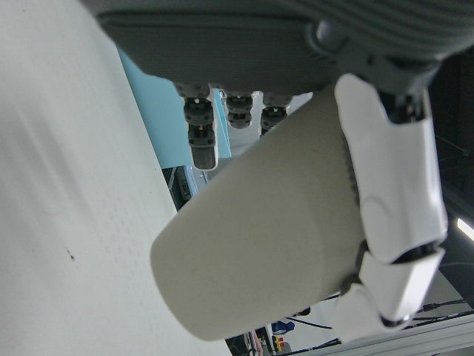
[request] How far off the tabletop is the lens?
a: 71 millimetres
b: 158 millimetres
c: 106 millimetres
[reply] b: 158 millimetres
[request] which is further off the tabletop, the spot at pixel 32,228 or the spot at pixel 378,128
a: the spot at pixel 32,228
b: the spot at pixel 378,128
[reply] b: the spot at pixel 378,128
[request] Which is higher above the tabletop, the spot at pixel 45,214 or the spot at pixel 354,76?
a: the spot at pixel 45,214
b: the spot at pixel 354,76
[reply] b: the spot at pixel 354,76
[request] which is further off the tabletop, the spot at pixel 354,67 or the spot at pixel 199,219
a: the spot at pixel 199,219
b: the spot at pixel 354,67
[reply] b: the spot at pixel 354,67
